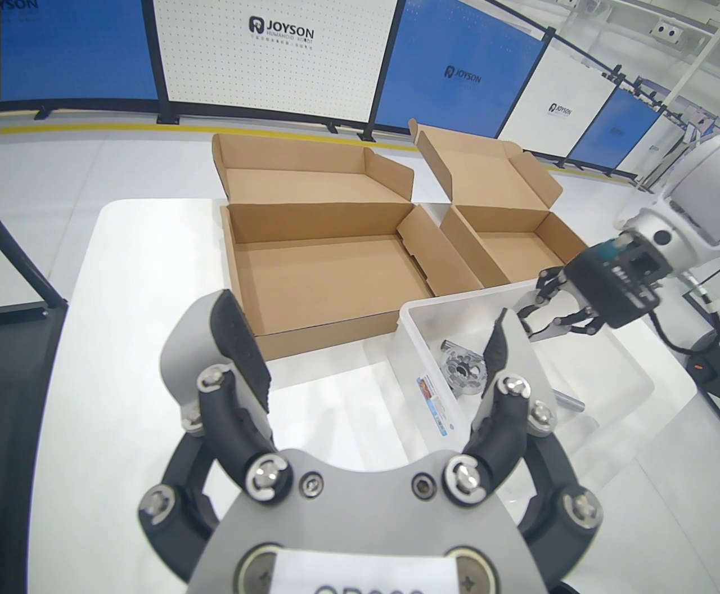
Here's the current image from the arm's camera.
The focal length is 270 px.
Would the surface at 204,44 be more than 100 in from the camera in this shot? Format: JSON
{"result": false}
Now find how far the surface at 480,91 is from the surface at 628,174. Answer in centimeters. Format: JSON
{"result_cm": 298.1}
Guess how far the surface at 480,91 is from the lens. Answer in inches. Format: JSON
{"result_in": 82.4}
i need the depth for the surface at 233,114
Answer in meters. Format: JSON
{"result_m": 1.802}
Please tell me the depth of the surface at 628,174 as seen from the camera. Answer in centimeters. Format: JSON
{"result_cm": 335.1}
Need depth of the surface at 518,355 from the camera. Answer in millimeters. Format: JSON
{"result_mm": 90}
